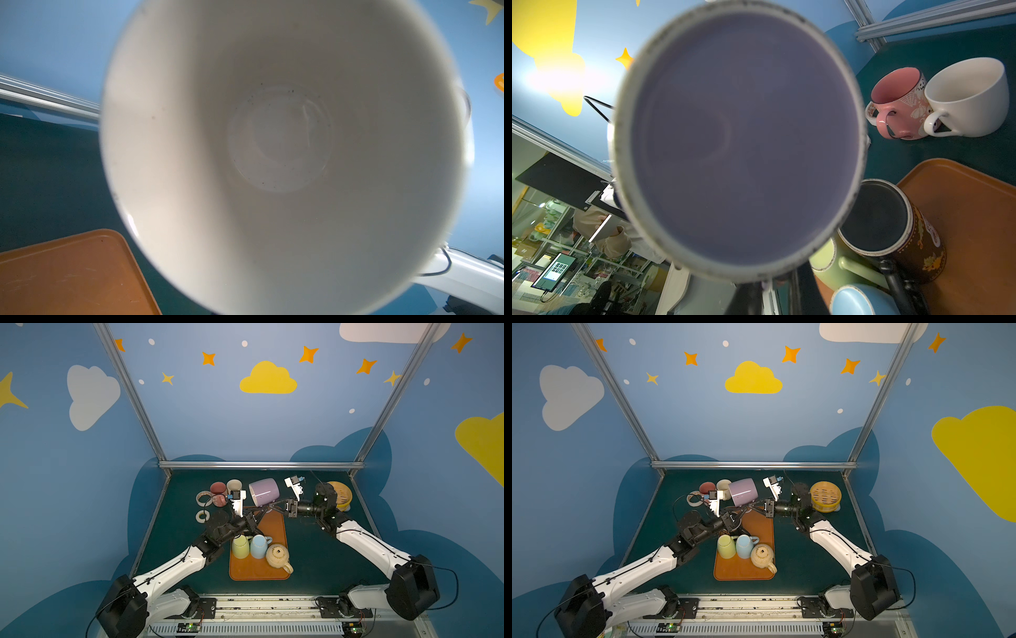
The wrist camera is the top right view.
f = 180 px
What is the remaining forward travel for the fingers to reach the dark decorated mug at 894,226?
A: 93 millimeters B: 242 millimeters C: 150 millimeters
=> A
hmm, the dark decorated mug at 894,226... left of my hand or right?
A: right B: left
=> A
